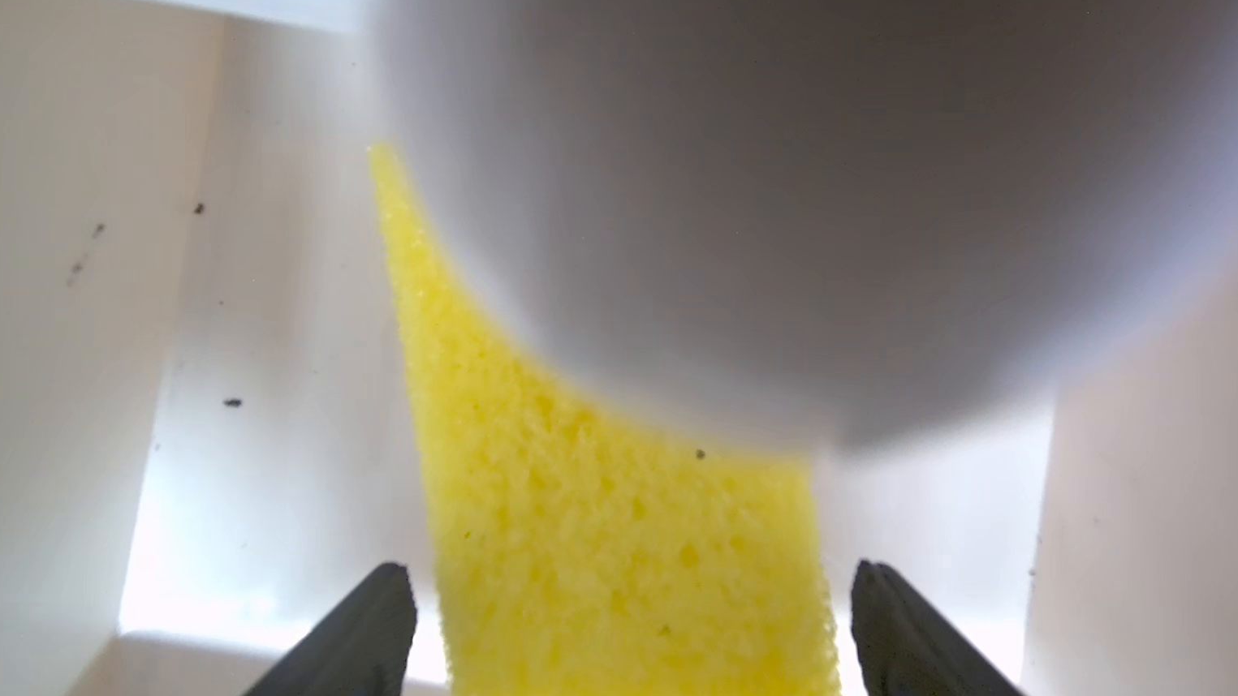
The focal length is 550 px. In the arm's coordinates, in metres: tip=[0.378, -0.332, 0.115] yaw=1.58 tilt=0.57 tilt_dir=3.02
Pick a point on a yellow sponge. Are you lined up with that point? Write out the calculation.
Yellow sponge: pixel (589, 517)
Going straight down, the gripper lands at: (640, 589)
Error right in the image ≈ -0.009 m
Error up in the image ≈ 0.013 m
Image right, in the arm's axes = (cos(yaw), sin(yaw)) = (cos(1.58), sin(1.58)) = (-0.009, 1.000)
Image up, in the arm's axes = (-sin(yaw), cos(yaw)) = (-1.000, -0.009)
Move = error right * image right + error up * image up = -0.009 * (-0.009, 1.000) + 0.013 * (-1.000, -0.009) = (-0.013, -0.009) m
Goal = tip + move = (0.378, -0.332) + (-0.013, -0.009) = (0.365, -0.341) m
Length of the move = sqrt((-0.013)^2 + (-0.009)^2) = 0.016 m
Lined up (within 0.02 m)? 0.016 < 0.02, so yes
